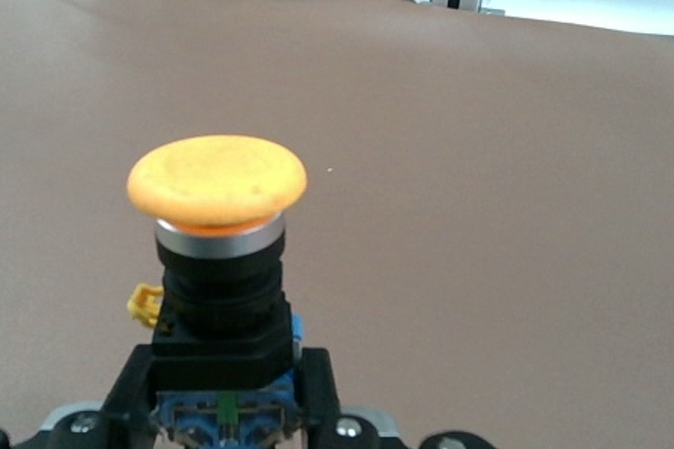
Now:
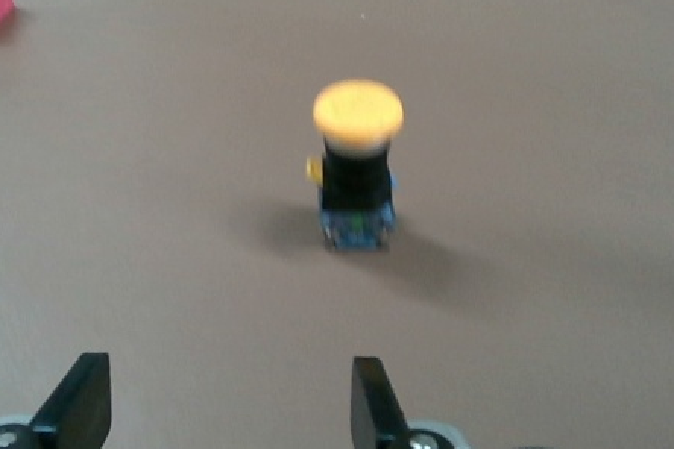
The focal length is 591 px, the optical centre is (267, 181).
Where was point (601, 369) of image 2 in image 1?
out of view
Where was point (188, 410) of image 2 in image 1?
out of view
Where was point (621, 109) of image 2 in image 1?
out of view
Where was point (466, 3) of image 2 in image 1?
[470, 153]
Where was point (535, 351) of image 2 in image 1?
out of view
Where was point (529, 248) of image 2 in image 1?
out of view
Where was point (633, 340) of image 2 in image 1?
out of view
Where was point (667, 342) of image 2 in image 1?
out of view
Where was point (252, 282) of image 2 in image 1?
out of view
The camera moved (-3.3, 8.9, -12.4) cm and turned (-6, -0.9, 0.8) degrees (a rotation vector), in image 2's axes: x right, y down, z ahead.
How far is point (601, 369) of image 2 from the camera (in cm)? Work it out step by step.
In image 1: out of view, so can't triangulate
Depth by eye ≈ 23.2 cm
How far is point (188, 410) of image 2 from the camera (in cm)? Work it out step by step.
In image 1: out of view, so can't triangulate
Depth by eye ≈ 23.2 cm
